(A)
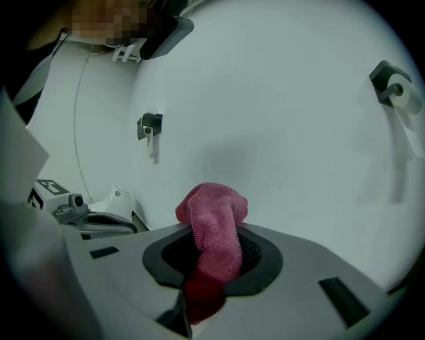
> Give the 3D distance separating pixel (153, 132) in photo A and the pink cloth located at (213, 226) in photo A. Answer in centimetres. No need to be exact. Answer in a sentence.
Going straight from pixel (153, 132) in photo A to the pink cloth located at (213, 226) in photo A covers 67 centimeters.
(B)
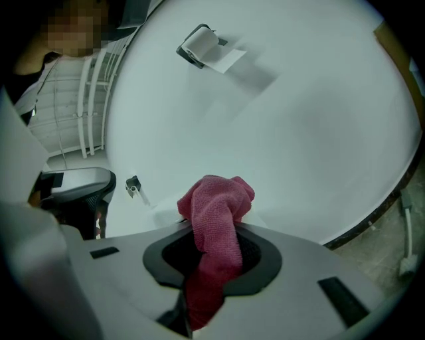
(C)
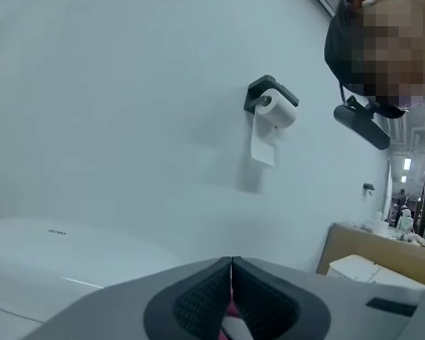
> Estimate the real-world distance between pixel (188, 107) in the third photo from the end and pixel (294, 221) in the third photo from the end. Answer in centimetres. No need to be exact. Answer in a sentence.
The segment joining pixel (188, 107) in the third photo from the end and pixel (294, 221) in the third photo from the end has a length of 58 centimeters.
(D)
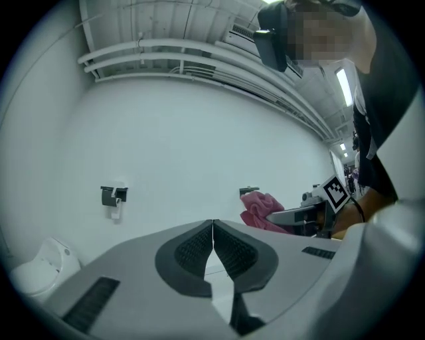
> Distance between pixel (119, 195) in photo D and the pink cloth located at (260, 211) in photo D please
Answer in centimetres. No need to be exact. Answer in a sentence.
The actual distance between pixel (119, 195) in photo D and the pink cloth located at (260, 211) in photo D is close to 87 centimeters.
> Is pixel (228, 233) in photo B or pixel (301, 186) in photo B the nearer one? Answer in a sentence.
Measured from the camera, the closer of pixel (228, 233) in photo B and pixel (301, 186) in photo B is pixel (228, 233) in photo B.
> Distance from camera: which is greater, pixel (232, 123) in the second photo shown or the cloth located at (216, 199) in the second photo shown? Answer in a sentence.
As for pixel (232, 123) in the second photo shown and the cloth located at (216, 199) in the second photo shown, the farther away is pixel (232, 123) in the second photo shown.
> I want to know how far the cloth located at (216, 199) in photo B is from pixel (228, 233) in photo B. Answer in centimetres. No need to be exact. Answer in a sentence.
The cloth located at (216, 199) in photo B and pixel (228, 233) in photo B sit about 3 centimeters from each other.
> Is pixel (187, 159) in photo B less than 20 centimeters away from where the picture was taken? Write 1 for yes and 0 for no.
0
